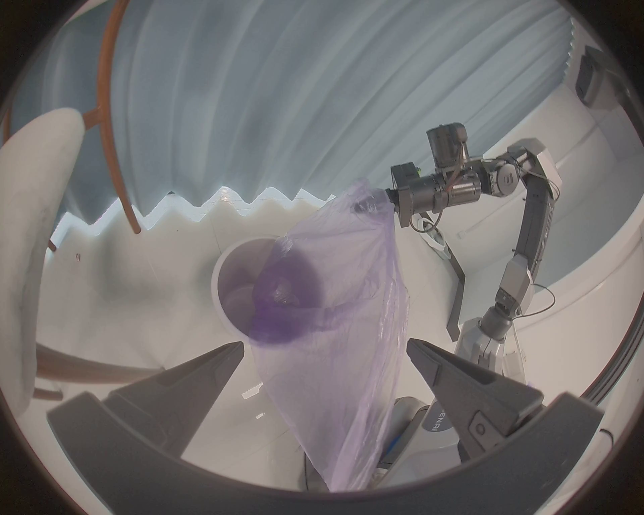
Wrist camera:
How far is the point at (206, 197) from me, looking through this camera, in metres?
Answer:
About 0.551 m
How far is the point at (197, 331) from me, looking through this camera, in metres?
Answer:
About 0.396 m
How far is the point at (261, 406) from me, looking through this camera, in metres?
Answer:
About 0.375 m
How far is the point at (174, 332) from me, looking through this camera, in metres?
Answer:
About 0.360 m
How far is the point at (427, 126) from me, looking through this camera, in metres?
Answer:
About 0.690 m
